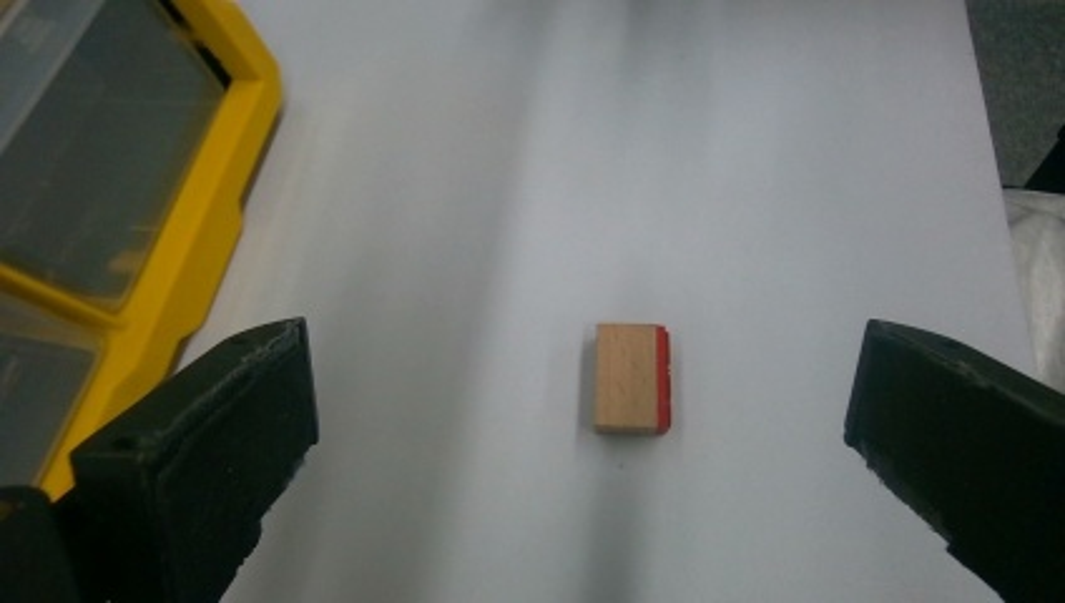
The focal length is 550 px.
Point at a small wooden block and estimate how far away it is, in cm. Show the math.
Position in the image: (634, 410)
Edges: (632, 325), (632, 433)
Size in pixels = 433 - 325 = 108 px
Actual size ≈ 3.6 cm
Distance from the camera = focal length · actual size / size in pixels = 550 · 3.6 / 108 = 18.3 cm
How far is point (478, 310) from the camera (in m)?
0.214
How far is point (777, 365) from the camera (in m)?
0.191
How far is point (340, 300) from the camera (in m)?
0.223
